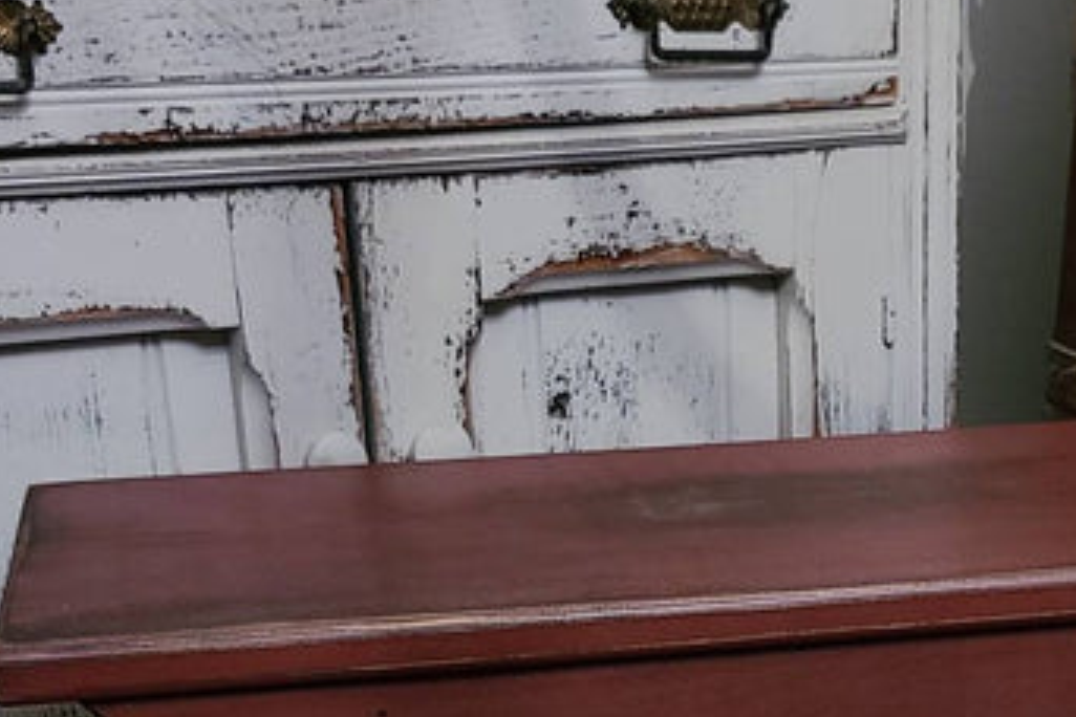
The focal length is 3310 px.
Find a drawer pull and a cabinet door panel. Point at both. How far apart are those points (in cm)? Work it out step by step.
Drawer pull: pixel (700, 17), depth ~ 188.7 cm
Cabinet door panel: pixel (640, 303), depth ~ 194.0 cm
Gap across the image ~ 16.1 cm
Depth gap = 194.0 - 188.7 = 5.3 cm
Total distance = sqrt(gap across the image**2 + depth gap**2) = sqrt(16.1**2 + 5.3**2) = 16.9 cm
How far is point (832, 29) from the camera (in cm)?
194.1
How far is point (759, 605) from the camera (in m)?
1.504
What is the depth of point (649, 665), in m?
1.508
